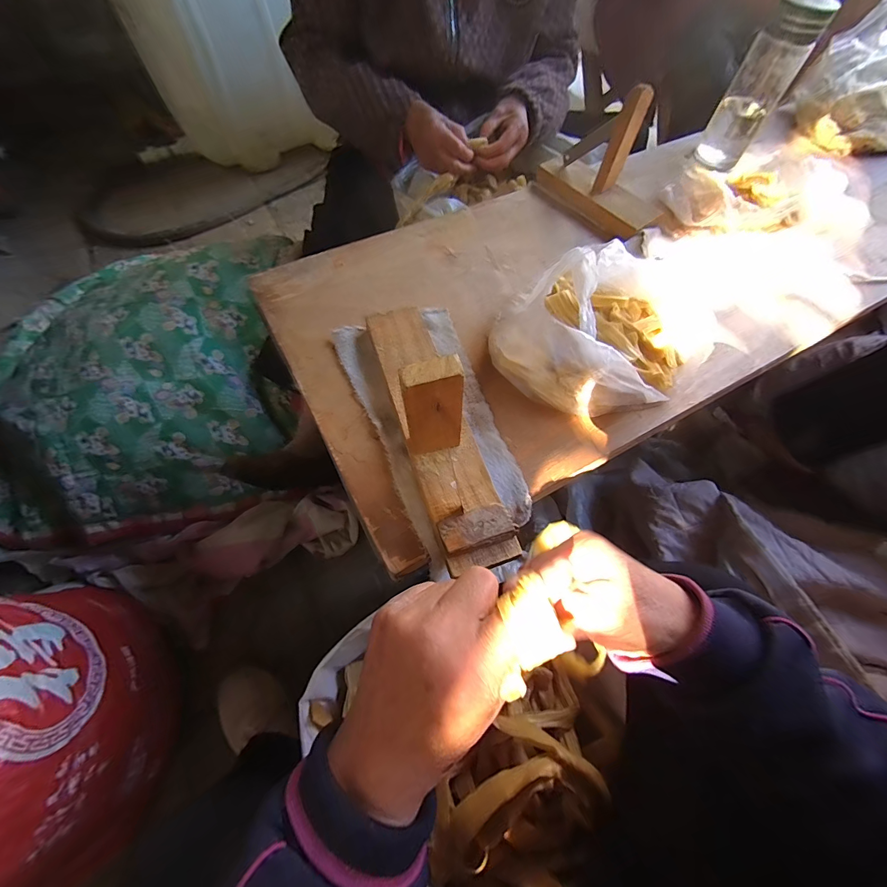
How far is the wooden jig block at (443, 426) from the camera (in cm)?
31.9
